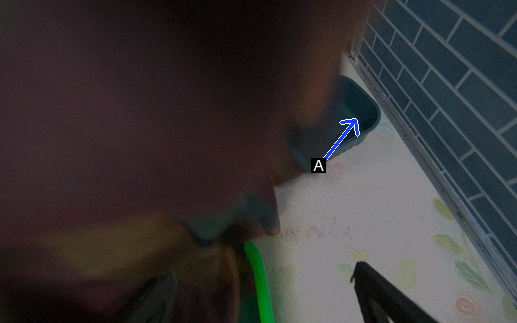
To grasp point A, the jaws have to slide right.
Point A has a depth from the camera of 44 cm.
